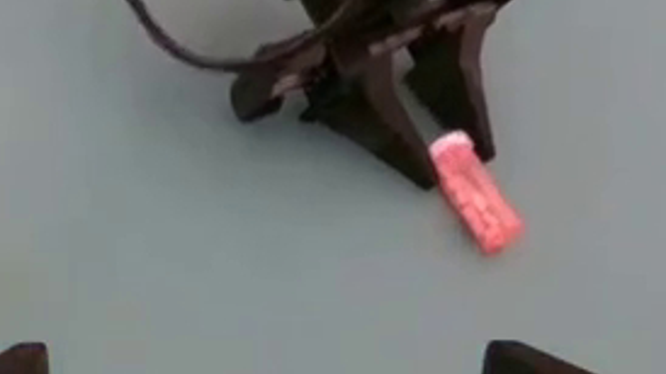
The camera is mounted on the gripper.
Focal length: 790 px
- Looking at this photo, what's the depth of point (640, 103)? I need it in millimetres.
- 543 millimetres
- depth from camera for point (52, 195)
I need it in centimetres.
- 35.2 centimetres
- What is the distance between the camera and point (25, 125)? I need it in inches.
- 14.8 inches
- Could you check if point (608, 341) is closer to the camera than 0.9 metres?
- Yes
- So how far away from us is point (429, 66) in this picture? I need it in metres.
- 0.461 metres
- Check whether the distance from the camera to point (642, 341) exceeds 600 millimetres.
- No
